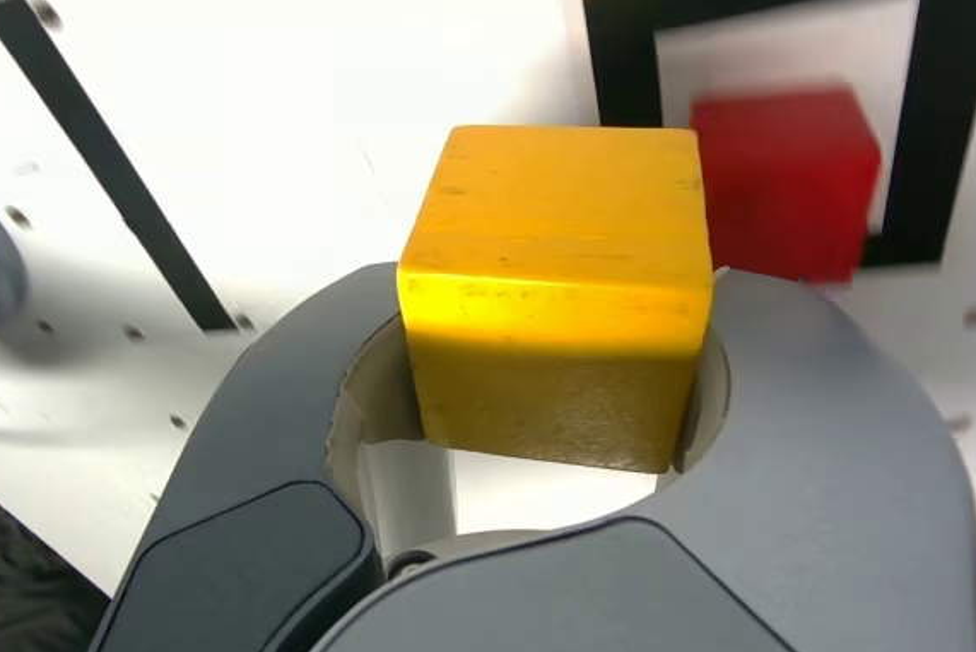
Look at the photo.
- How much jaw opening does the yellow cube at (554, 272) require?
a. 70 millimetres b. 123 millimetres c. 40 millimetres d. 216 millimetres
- c.
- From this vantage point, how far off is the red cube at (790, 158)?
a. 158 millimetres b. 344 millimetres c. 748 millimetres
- a.
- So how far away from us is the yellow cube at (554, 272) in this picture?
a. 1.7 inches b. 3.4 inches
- b.
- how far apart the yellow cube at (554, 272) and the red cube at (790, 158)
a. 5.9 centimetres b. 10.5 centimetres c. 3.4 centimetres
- b.
